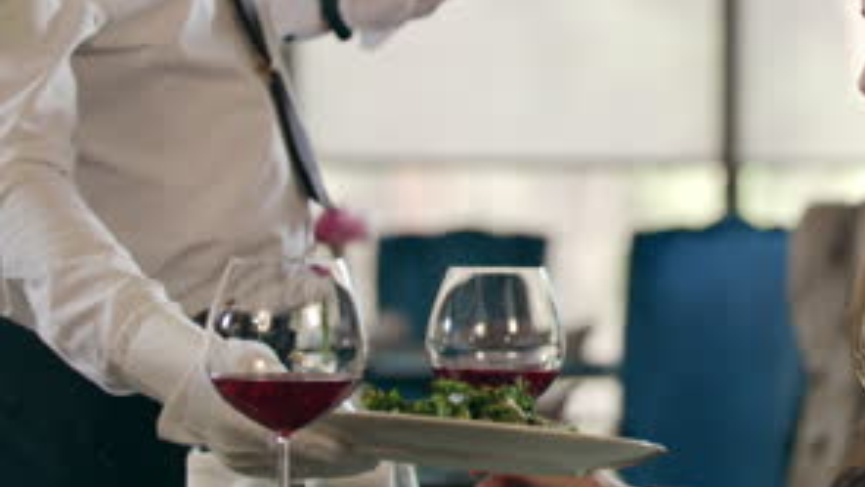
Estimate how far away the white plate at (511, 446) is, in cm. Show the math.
Edges: (314, 426), (660, 455)
Real size ≈ 22.3 cm
Size in the image = √((660 − 314)² + (455 − 426)²) = 347 px
Focal length ≈ 3370 px
Distance = focal length × real size / size in the image = 3370 × 22.3 / 347 = 216.6 cm
